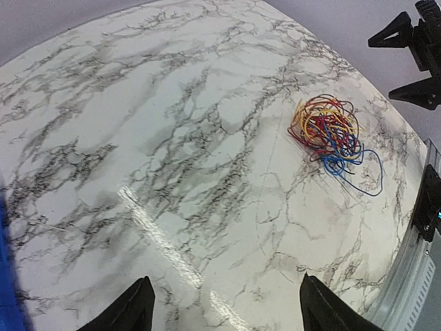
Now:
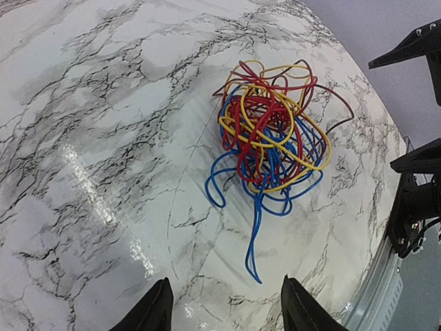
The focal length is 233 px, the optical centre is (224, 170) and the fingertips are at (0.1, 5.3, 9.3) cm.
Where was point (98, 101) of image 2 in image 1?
[200, 150]
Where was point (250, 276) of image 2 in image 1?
[309, 253]
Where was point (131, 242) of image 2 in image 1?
[235, 234]
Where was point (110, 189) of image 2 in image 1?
[219, 204]
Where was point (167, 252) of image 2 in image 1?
[257, 239]
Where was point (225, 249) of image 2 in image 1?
[292, 235]
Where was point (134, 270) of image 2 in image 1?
[237, 251]
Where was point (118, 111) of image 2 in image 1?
[215, 156]
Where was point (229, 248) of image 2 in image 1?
[294, 234]
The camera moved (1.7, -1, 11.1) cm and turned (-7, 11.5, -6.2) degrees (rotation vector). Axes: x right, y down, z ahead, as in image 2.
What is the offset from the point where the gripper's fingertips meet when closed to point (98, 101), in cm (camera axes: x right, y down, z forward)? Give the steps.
Same point in image 1: (200, 150)
Lens distortion: too large to triangulate
Depth by eye ≈ 15.6 cm
Right of the camera ≈ -9.8 cm
Down from the camera ≈ -5.3 cm
From the fingertips = (right, down, depth) − fingertips = (-9.8, -5.3, 15.6) − (0.1, 5.3, 9.3) = (-9.9, -10.6, 6.3) cm
Between the fingers? no
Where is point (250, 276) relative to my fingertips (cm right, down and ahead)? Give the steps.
Same point in image 1: (309, 253)
Lens distortion: large, but it has little effect on this depth
Without the rotation = (309, 253) rotated by (7, -11.5, 6.2) degrees = (250, 225)
Parallax in y = 225 − 276 = -51 px
Pixels from centre = 225 − 170 = 55 px
Depth = (focal length × move down − pixels from centre × move ahead) ÷ parallax = (233 × (-1) − 55 × 11.1) ÷ (-51) = (-233 − 610.5) ÷ (-51) = -843.5 ÷ (-51) = 16.5 cm
Right of the camera ≈ 2.0 cm
Down from the camera ≈ 8.1 cm
From the fingertips = (right, down, depth) − fingertips = (2.0, 8.1, 16.5) − (0.1, 5.3, 9.3) = (1.9, 2.8, 7.2) cm
Between the fingers? no
